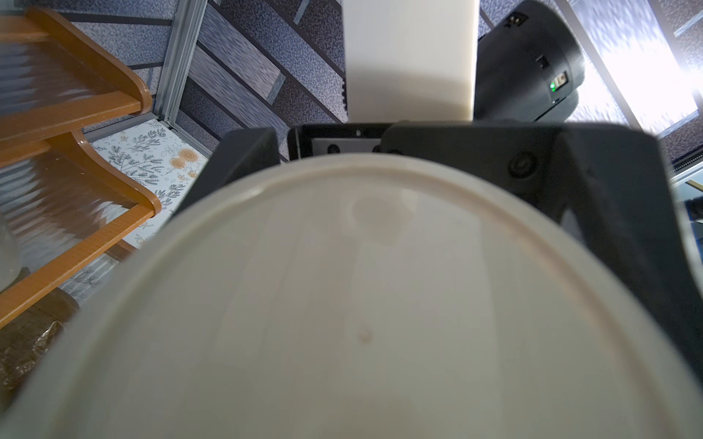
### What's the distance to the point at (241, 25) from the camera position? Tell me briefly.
Roughly 54.2 cm from the viewpoint.

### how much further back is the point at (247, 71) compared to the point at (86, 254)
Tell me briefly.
It's 32.6 cm deeper.

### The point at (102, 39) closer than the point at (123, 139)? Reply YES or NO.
YES

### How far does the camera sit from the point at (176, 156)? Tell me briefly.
60.1 cm.

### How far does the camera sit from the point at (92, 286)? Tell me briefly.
Estimated at 37.2 cm.

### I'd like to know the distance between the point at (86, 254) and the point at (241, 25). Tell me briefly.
I'd say 51.6 cm.

